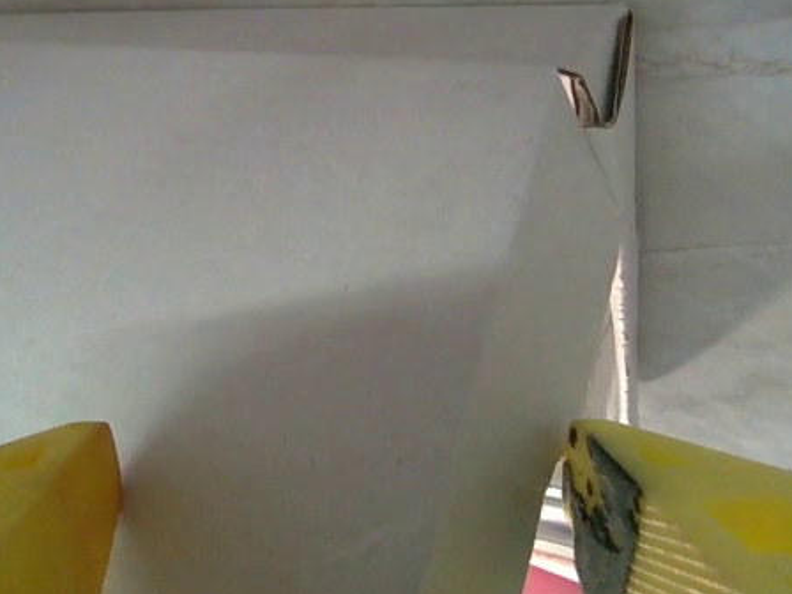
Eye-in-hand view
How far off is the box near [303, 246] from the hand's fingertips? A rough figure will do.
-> 1 inch
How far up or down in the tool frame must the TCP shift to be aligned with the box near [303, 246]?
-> up: 22 mm
